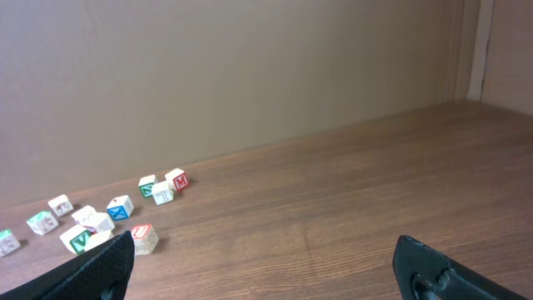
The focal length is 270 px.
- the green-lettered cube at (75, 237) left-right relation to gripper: left
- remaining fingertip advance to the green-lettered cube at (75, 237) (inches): 9.7
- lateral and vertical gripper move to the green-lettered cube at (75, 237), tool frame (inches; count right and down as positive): (-11.5, 8.9)
